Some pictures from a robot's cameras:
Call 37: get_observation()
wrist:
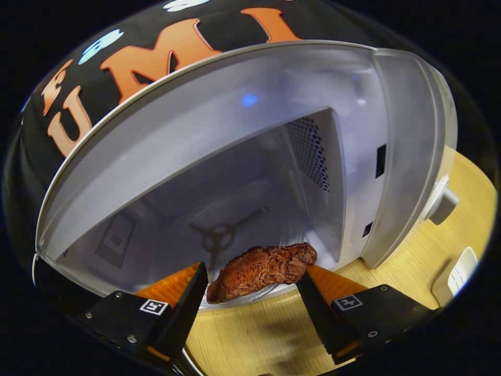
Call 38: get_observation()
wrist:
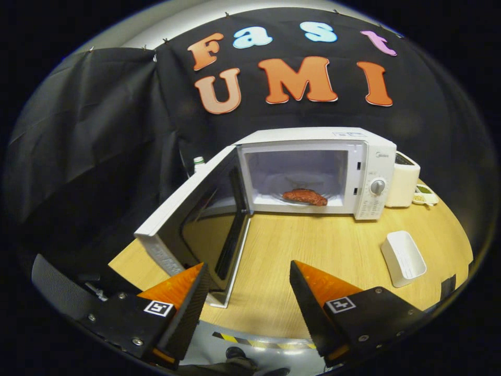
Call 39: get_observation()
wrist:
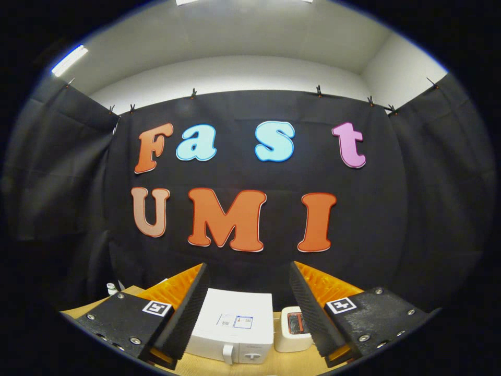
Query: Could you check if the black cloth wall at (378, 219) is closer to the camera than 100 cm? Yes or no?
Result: yes
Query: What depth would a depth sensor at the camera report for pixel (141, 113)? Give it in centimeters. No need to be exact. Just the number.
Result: 93
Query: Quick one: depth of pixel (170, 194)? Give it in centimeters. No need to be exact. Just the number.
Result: 77
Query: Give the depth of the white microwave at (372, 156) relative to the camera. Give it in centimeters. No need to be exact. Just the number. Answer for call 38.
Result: 30
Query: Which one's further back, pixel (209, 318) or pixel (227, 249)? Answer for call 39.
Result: pixel (227, 249)
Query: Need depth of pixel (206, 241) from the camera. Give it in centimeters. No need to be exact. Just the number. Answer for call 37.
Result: 26
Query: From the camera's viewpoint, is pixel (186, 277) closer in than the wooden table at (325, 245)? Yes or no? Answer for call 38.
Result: yes
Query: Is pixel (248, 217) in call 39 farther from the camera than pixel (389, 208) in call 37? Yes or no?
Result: yes
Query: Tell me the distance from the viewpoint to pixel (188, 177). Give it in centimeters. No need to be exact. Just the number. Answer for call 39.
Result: 77
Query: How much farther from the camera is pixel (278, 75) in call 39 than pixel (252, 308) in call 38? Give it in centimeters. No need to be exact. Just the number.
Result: 69
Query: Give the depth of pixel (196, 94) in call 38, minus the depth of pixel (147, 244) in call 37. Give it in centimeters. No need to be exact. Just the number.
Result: 59
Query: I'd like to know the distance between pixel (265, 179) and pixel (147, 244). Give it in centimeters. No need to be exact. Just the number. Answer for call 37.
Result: 27
